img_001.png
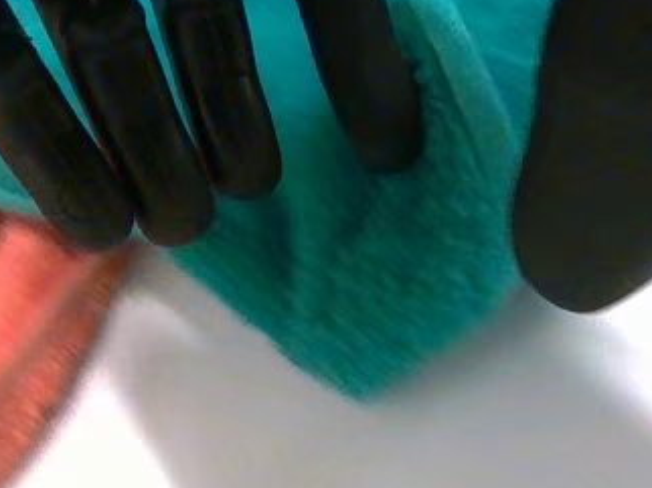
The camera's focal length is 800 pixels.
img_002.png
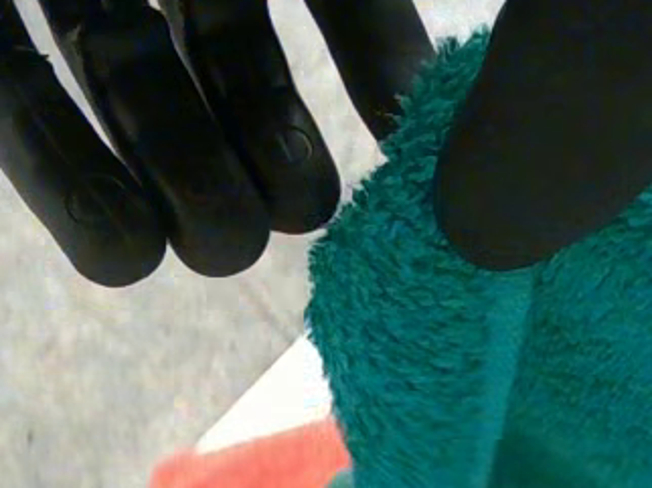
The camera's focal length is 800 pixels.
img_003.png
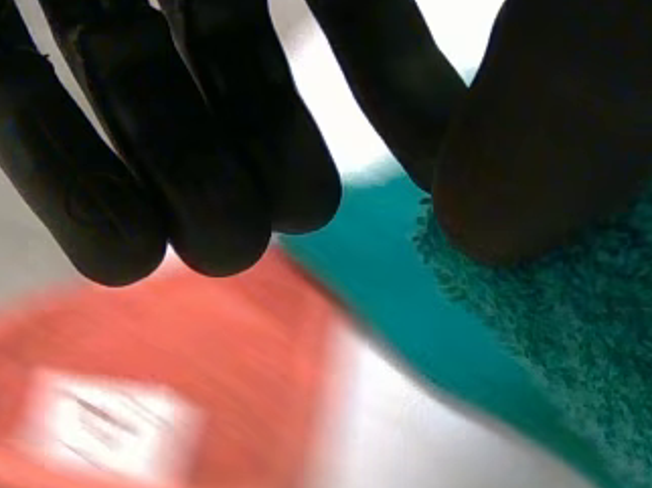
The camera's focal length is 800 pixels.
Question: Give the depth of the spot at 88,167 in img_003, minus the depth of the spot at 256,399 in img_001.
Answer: -1.6 inches

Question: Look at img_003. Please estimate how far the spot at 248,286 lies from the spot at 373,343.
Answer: 2.8 inches

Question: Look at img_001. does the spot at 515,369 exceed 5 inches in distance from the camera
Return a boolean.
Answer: True

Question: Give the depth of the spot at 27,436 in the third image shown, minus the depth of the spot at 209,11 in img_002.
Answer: 5.9 inches

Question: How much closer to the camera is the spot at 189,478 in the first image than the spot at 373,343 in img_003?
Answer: 6.0 inches

